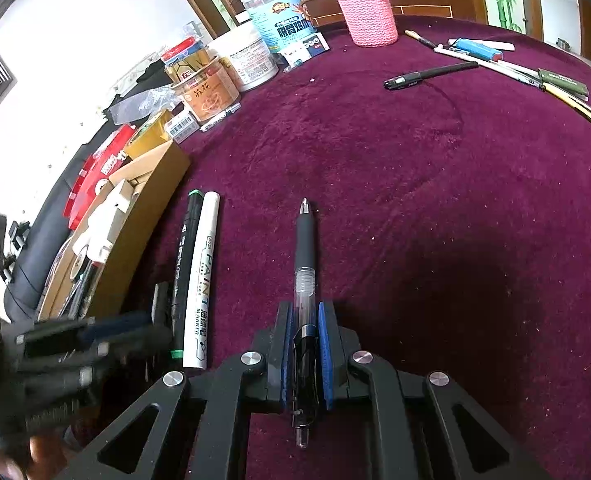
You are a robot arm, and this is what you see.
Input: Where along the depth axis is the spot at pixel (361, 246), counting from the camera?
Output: 5.5 inches.
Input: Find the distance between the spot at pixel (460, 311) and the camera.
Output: 3.9 inches.
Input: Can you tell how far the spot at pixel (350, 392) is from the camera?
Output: 2.6 inches.
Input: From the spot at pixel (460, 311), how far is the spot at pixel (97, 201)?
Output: 18.3 inches.
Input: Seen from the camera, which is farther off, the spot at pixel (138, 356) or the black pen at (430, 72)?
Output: The black pen at (430, 72).
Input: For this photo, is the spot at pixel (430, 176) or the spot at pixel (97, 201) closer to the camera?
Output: The spot at pixel (430, 176).
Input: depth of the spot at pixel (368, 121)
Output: 7.7 inches.
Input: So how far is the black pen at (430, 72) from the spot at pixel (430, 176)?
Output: 6.4 inches.
